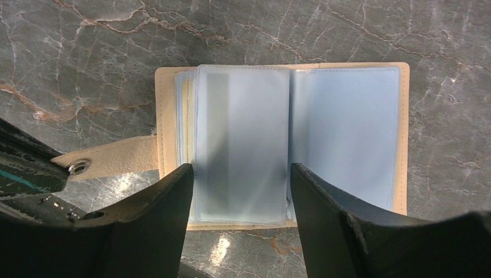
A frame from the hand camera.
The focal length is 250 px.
Which piece, right or left, would the uppermost sleeve near x=239, y=127 land in if the picture were sliced top to bottom at a point between the uppermost sleeve near x=239, y=127 and the metal snap near x=79, y=168? Answer: right
Imagine a barrier running down the left edge of the frame. Which would be nearer to it sideways, the metal snap near x=79, y=168 or the uppermost sleeve near x=239, y=127? Answer: the metal snap
